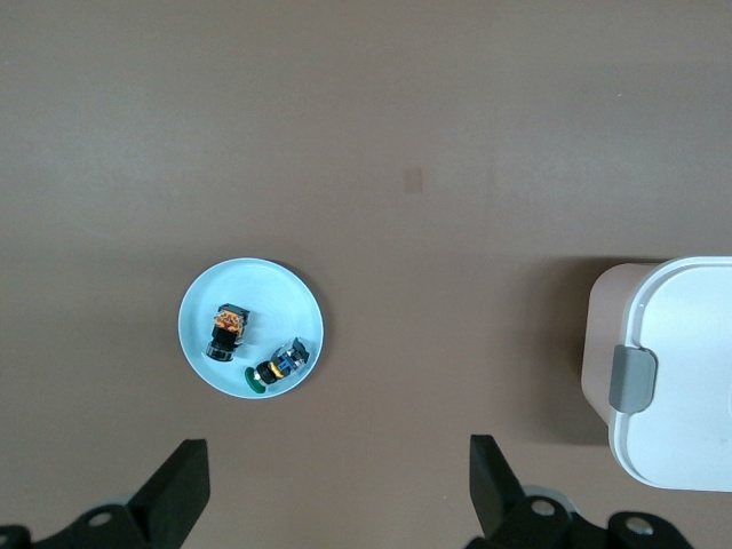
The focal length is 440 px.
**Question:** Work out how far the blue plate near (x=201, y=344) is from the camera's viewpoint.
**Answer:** Approx. 58.1 cm.

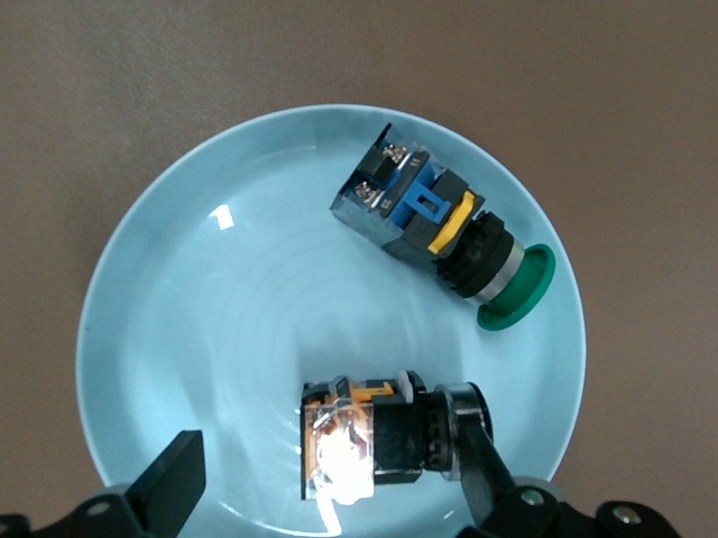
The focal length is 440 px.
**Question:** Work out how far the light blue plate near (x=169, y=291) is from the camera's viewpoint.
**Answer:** Approx. 16.3 cm.

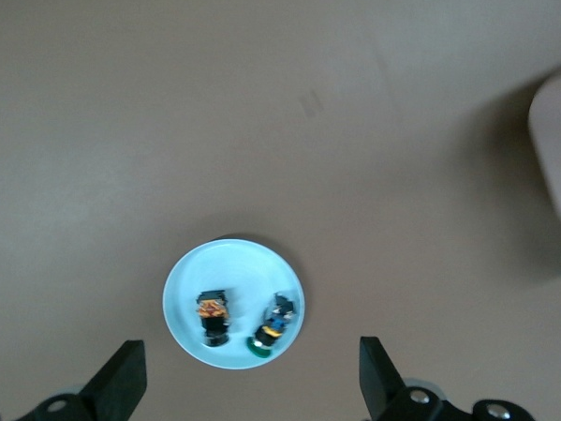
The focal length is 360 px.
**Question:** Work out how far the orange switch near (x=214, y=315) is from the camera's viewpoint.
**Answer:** Approx. 46.5 cm.

